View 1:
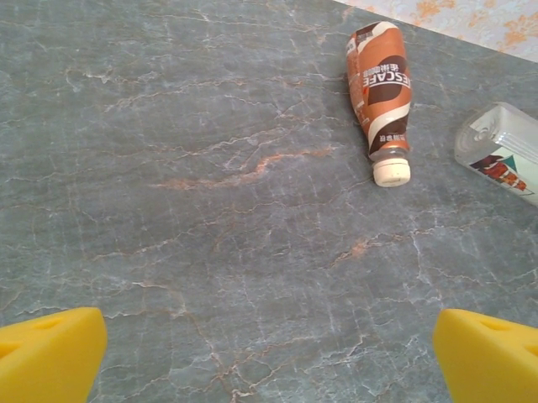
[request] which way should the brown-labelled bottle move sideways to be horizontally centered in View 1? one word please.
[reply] Left.
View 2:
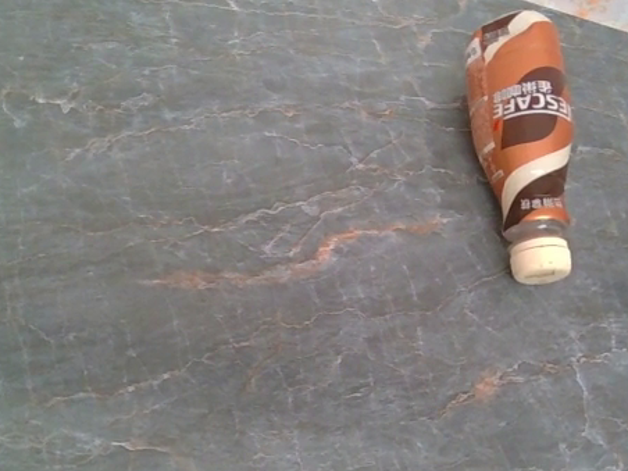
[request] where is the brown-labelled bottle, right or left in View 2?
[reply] Right.
